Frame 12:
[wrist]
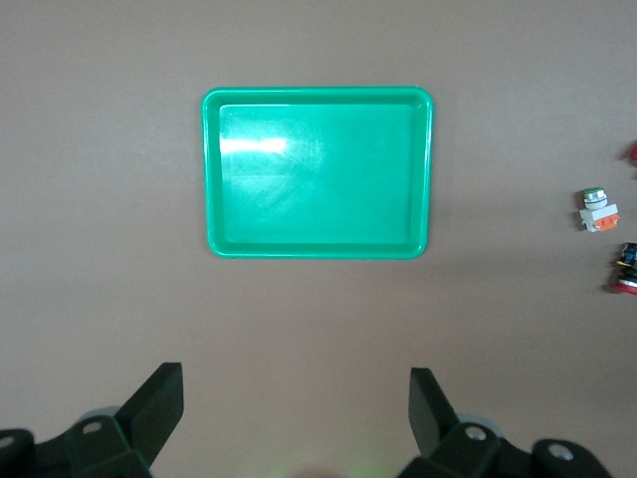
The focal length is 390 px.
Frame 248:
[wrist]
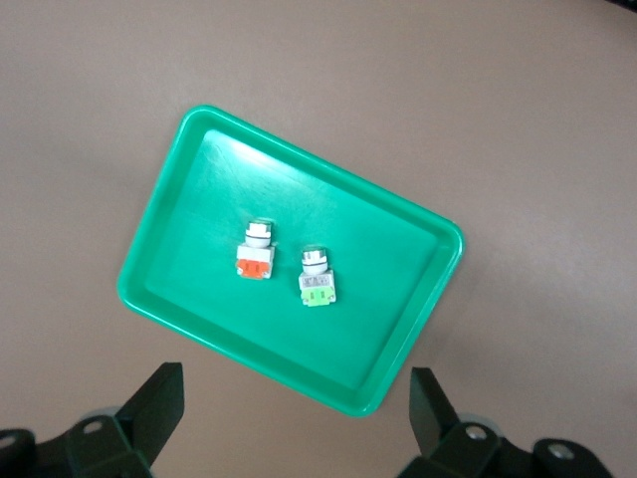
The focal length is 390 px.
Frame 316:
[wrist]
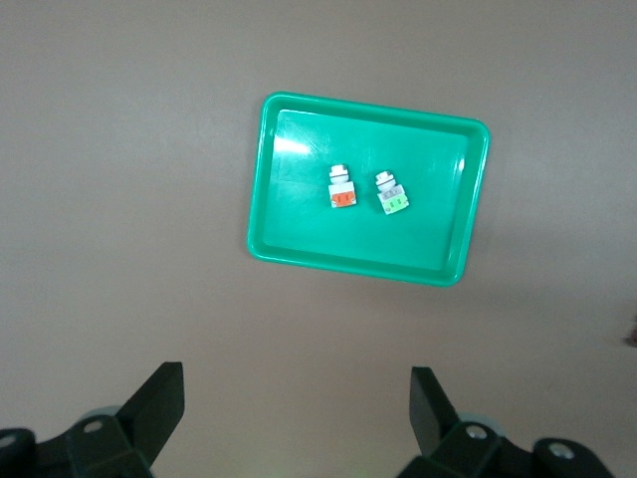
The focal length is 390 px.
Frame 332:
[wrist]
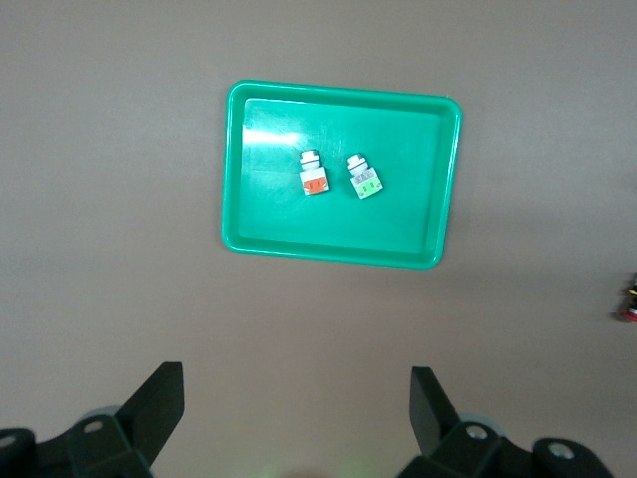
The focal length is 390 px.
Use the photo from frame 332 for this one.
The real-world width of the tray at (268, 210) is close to 33.8 cm.
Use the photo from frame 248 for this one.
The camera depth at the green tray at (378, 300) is 45.4 cm.
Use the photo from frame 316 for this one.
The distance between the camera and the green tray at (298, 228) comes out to 61.5 cm.
